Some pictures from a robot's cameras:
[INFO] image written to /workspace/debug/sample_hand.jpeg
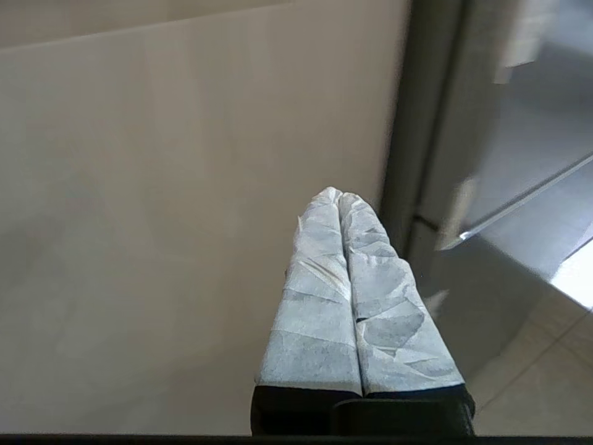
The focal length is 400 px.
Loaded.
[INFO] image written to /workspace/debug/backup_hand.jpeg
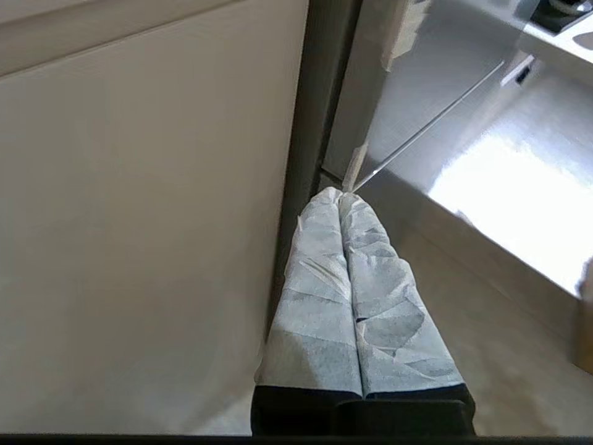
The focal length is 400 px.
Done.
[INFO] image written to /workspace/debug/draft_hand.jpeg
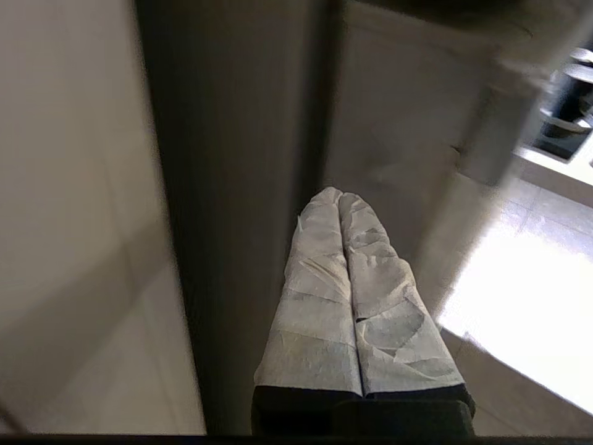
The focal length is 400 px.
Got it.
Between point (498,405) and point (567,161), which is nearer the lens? point (567,161)
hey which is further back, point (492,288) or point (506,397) Farther: point (492,288)
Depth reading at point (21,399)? Close to 153 millimeters.
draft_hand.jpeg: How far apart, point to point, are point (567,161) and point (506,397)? Looks like 860 millimeters.
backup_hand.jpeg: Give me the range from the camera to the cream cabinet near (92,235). Estimated at 370 millimeters.
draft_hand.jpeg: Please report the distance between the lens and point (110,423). 208 millimeters, roughly.
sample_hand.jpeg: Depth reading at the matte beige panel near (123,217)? Maybe 319 millimeters.
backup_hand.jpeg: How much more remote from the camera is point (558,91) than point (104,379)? Point (558,91) is farther by 1722 millimeters.
